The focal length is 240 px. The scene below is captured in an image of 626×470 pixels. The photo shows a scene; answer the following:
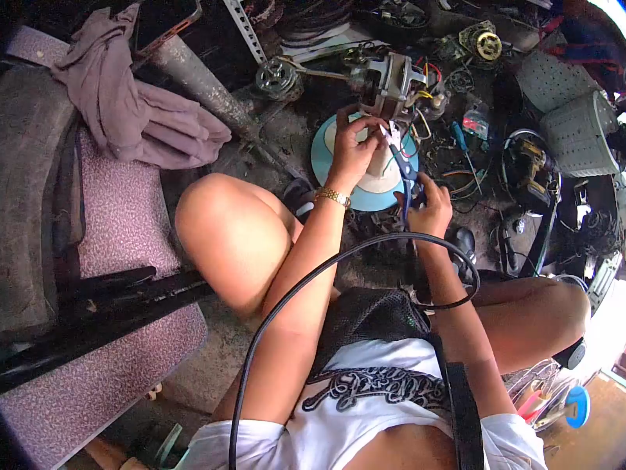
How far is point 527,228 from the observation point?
24.23 inches

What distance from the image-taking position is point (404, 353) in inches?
11.76

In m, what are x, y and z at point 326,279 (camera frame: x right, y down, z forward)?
(0.017, 0.059, 0.321)

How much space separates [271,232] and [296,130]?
1.656ft

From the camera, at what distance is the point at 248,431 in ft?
0.522

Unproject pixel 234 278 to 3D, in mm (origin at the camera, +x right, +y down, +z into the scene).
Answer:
(-100, 54, 294)

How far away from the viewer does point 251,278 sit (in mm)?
301

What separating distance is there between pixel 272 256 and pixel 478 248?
2.226ft

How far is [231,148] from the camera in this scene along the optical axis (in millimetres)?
707

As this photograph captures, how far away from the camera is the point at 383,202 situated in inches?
24.99

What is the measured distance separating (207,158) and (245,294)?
1.060ft

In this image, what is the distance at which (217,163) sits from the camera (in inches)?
28.28

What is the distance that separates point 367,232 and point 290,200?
239 mm

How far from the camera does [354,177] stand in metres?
0.350

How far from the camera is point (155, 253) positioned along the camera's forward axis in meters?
0.345

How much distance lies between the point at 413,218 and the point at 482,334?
228mm

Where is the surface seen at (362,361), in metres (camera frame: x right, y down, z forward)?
(0.064, 0.171, 0.292)

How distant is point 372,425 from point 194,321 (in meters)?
0.340
